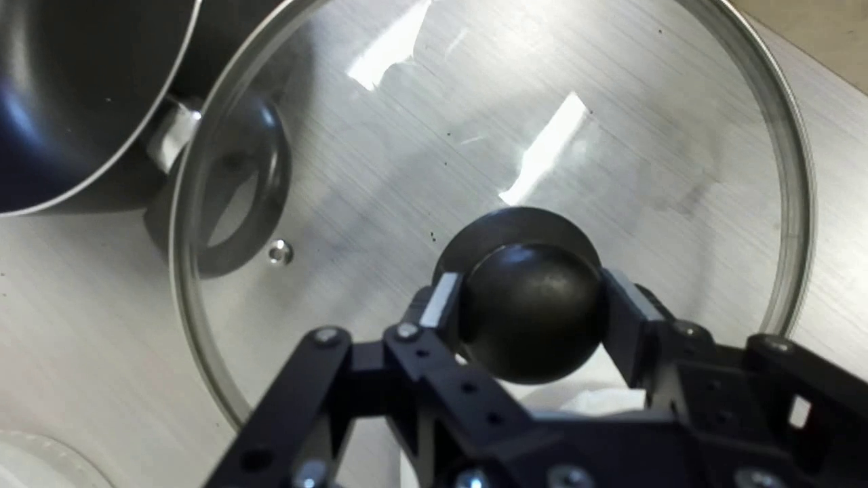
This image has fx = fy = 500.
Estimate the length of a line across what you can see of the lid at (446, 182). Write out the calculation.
Physical size: about 23.9 cm
Edges: (172, 226), (801, 126)
Size in pixels = sqrt((801 - 172)^2 + (226 - 126)^2) = 637 px
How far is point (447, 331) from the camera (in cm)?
12.7
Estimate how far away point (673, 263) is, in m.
0.264
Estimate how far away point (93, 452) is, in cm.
36.3
